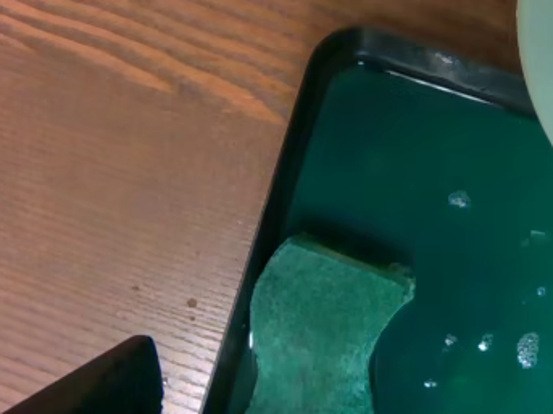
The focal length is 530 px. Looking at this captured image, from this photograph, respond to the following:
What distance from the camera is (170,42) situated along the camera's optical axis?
0.939 feet

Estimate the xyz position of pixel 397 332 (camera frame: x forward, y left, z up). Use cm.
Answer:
(26.9, -6.3, -6.6)

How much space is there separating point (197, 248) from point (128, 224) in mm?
38

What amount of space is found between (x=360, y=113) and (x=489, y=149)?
2.83 inches

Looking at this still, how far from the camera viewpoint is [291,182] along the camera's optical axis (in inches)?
10.76

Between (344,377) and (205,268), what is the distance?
0.090m

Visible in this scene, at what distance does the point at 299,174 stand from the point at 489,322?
0.127 metres

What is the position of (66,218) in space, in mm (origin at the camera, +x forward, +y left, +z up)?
(290, 105, -5)

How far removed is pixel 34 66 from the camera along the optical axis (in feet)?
0.962

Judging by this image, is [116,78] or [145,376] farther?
[116,78]

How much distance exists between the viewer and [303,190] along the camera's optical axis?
0.903 feet

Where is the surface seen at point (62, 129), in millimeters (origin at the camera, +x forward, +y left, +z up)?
(291, 109, 41)

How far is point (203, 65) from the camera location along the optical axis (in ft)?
0.933

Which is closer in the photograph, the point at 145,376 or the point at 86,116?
the point at 145,376

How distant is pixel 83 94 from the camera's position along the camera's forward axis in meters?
0.291

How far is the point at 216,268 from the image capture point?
282mm

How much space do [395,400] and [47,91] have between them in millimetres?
242

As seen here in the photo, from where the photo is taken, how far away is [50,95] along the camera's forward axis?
0.959 feet

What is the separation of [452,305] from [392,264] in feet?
0.126

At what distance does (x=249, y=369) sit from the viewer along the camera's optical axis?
0.264m
